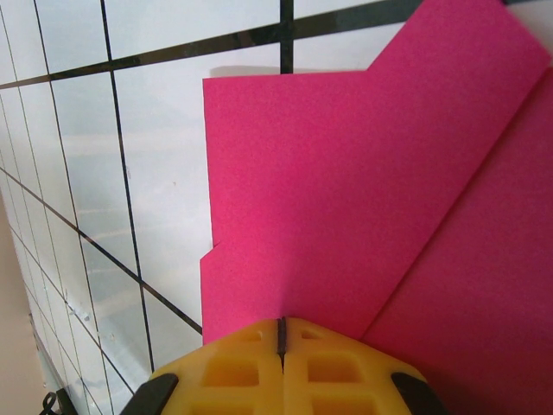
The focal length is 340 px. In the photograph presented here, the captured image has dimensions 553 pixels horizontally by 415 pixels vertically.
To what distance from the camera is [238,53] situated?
8.5 cm

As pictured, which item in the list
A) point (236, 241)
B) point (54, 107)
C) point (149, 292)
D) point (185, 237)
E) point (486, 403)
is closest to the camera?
point (486, 403)

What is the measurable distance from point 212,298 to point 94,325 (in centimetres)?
19.9

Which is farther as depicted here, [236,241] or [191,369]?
[236,241]

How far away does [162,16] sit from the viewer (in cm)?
10.5

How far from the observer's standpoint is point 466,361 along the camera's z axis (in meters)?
0.06

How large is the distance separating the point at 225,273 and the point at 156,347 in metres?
0.09

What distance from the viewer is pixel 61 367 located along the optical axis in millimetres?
466

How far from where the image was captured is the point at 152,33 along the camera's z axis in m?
0.11

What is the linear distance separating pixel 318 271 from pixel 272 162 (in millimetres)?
28

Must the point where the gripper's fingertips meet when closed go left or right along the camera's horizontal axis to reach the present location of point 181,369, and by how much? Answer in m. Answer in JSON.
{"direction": "left", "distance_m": 0.020}

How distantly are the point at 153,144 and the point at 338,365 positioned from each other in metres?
0.10

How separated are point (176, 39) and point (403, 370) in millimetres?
105

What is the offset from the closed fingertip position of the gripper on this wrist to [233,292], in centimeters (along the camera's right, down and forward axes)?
(-1.5, -0.9, 1.5)

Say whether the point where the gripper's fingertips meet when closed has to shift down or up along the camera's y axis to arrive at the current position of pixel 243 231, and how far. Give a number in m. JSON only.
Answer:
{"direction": "up", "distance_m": 0.029}

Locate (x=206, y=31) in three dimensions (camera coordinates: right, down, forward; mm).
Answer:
(-19, -49, 92)

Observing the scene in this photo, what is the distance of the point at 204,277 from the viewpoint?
0.391 feet

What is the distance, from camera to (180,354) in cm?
15.4

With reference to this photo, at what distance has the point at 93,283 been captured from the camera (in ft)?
0.78

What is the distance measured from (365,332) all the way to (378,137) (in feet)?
0.14

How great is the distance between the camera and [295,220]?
0.08 m

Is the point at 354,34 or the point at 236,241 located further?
the point at 236,241

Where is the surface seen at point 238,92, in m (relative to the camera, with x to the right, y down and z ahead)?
(-0.010, -0.030, 0.086)

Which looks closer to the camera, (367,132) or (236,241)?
(367,132)

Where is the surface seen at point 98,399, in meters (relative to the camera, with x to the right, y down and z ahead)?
(-0.169, 0.178, 0.321)

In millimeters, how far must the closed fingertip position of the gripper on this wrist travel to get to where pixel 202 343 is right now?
56

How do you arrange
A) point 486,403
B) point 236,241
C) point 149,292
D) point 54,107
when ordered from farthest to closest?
point 54,107 → point 149,292 → point 236,241 → point 486,403
